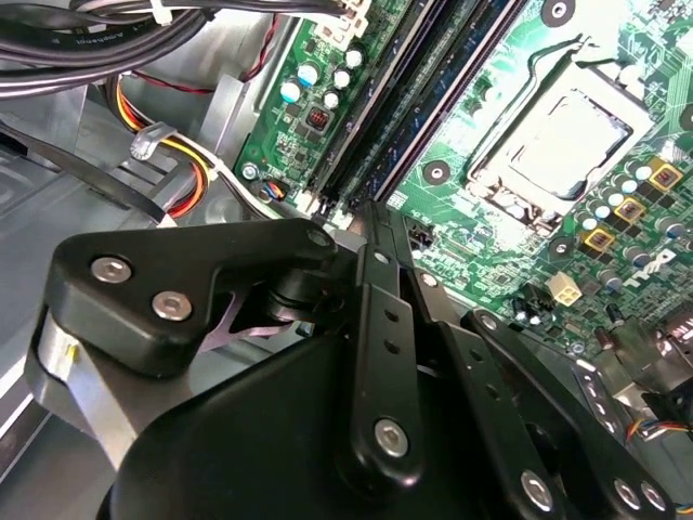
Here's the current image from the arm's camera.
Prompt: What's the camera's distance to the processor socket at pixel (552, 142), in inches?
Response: 7.0

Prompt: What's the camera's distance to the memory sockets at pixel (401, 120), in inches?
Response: 6.9

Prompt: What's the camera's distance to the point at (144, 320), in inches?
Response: 2.7

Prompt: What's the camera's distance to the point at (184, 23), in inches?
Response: 4.9

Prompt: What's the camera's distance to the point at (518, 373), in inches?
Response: 4.1

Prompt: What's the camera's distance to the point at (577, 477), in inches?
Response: 3.2

